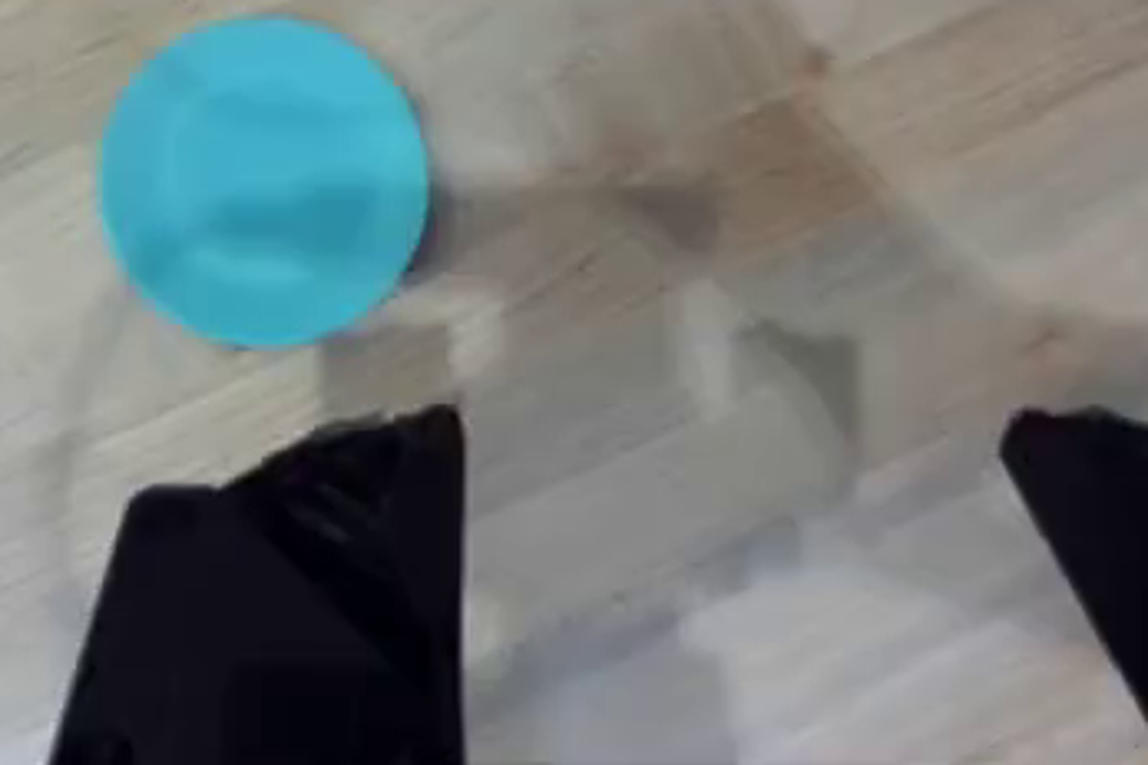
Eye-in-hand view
The distance from the camera to the teal plate at <263, 177> is 42.3cm.
Width-wise, the teal plate at <263, 177> comes in at 11.5cm.
